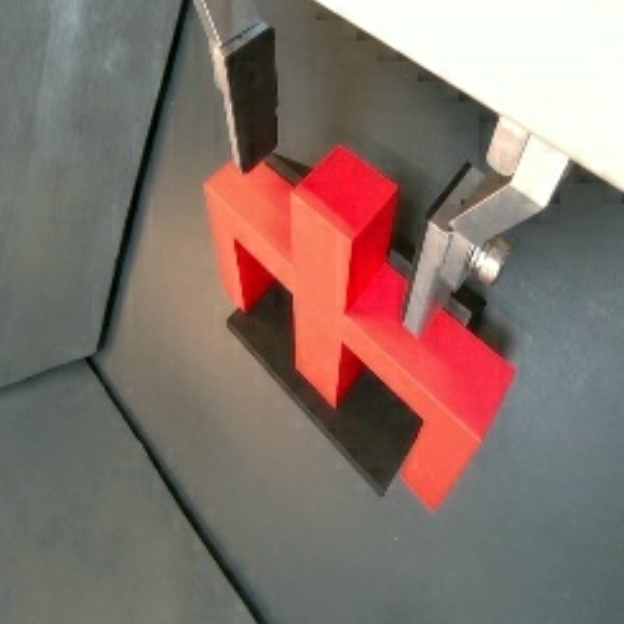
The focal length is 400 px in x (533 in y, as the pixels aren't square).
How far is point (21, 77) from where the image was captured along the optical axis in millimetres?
288

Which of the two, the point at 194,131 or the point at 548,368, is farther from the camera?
the point at 194,131

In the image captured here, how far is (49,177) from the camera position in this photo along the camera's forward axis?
1.024ft

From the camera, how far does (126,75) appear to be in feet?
0.974

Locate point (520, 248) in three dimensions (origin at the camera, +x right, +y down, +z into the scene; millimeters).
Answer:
(103, -24, 196)

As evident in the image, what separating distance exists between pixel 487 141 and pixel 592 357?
0.303 feet

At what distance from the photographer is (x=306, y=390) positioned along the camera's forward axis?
0.740 ft

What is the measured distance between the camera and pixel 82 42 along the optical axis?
11.25 inches

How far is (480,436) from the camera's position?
144 millimetres

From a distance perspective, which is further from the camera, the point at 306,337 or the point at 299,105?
the point at 299,105

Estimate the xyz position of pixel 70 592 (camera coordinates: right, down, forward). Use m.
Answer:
(-0.186, 0.162, 0.303)

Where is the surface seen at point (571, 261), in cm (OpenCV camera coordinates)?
(12.2, -1.8, 18.6)

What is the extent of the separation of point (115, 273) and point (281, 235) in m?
0.242

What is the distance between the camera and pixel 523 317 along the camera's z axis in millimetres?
198

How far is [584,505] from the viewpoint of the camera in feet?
0.624

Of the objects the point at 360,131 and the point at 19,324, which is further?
the point at 19,324

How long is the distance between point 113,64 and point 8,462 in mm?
272

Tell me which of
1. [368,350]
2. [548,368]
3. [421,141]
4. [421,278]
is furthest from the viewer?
[421,141]

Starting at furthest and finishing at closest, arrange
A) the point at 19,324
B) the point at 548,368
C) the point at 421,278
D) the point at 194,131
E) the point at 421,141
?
the point at 19,324
the point at 194,131
the point at 421,141
the point at 548,368
the point at 421,278

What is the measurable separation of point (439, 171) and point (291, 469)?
17.3cm

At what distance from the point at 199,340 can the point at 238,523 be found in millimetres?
110

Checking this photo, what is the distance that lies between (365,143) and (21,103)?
0.261 meters

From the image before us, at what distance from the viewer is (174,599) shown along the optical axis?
29.9 centimetres
